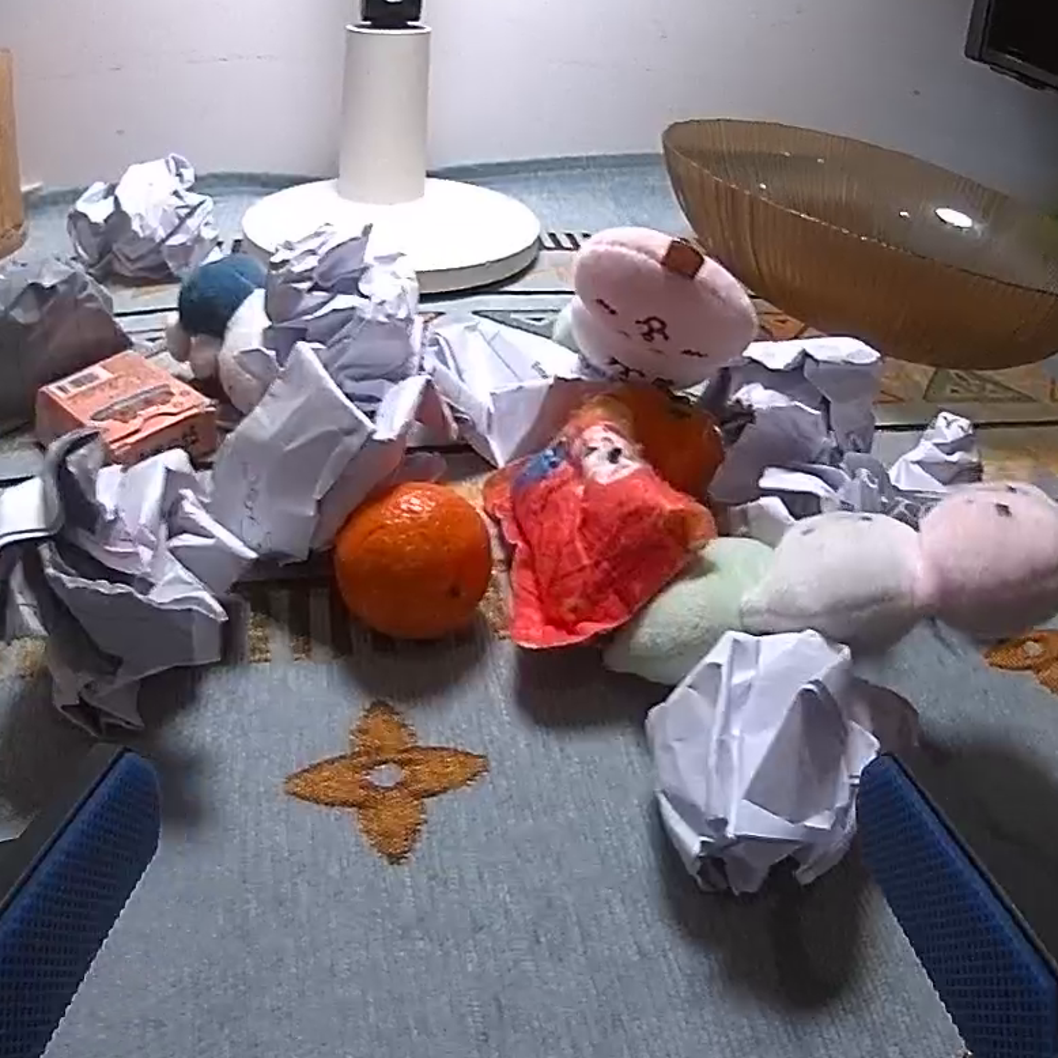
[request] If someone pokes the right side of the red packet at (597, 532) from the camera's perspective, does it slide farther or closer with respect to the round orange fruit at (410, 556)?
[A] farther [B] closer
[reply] B
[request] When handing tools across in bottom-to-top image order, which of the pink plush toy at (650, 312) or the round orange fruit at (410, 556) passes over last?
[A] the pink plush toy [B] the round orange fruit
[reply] A
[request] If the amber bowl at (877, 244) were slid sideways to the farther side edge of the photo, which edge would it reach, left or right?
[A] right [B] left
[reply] B
